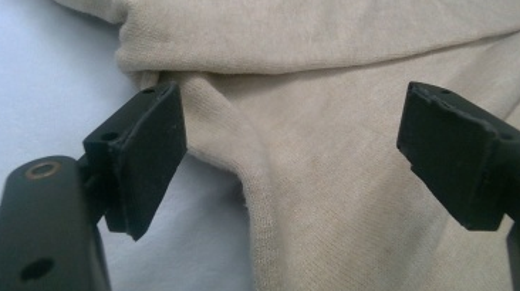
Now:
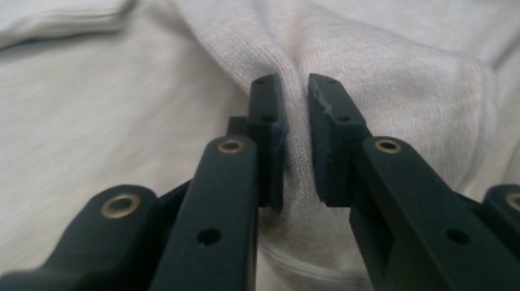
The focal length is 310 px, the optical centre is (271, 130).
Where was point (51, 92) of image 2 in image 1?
out of view
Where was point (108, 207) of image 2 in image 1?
on the gripper
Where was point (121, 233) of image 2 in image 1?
on the gripper
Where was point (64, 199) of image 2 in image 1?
[244, 13]
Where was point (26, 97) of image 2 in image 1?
out of view
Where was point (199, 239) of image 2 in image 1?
on the gripper
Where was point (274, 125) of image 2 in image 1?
on the gripper
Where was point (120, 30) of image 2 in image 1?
out of view
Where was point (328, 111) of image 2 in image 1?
on the gripper
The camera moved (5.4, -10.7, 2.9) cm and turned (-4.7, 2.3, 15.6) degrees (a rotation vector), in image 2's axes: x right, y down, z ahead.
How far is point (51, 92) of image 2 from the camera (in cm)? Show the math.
In image 1: out of view, so can't triangulate
Depth ~ 16.9 cm
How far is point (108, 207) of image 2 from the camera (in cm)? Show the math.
In image 1: it moves with the camera, so can't triangulate
Depth ~ 6.3 cm
